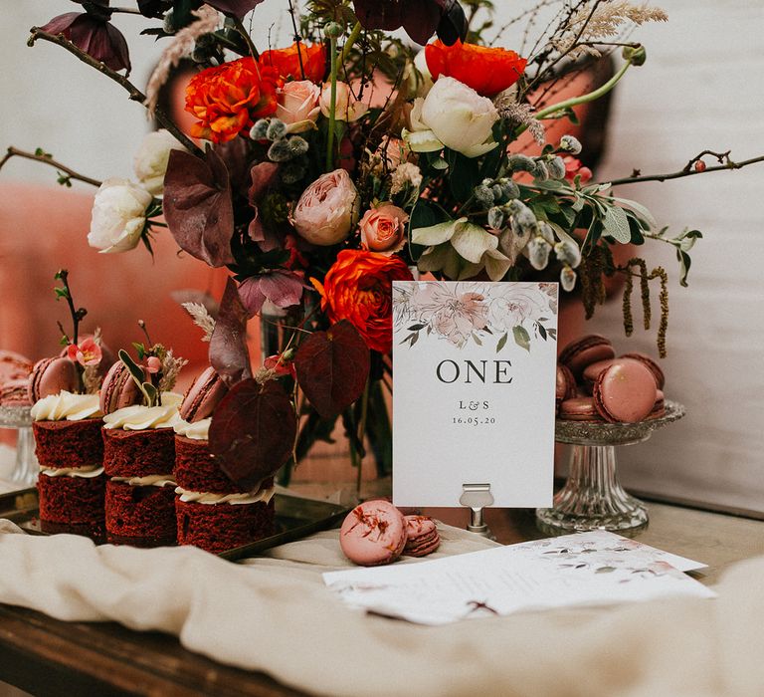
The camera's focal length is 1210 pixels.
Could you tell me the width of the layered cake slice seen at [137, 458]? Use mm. 45
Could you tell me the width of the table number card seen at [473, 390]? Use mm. 104
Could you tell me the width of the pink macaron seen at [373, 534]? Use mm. 43
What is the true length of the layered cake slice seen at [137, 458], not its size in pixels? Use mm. 126
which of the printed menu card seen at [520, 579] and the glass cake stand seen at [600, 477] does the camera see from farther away glass cake stand
